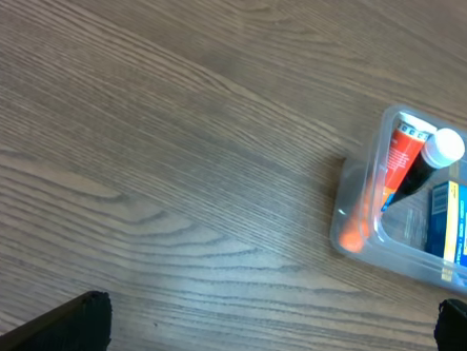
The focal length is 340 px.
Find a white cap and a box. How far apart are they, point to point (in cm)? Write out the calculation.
White cap: at (443, 151), depth ≈ 29.0 cm
Box: at (466, 231), depth ≈ 37.0 cm
Offset in the image plane ≈ 10.2 cm
Depth offset = 37.0 − 29.0 = 8.0 cm
Straight-line distance = √(offset in the image plane² + depth offset²) = √(10.2² + 8.0²) = 13.0 cm
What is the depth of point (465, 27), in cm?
53.0
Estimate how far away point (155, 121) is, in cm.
33.6
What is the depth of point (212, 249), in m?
0.319
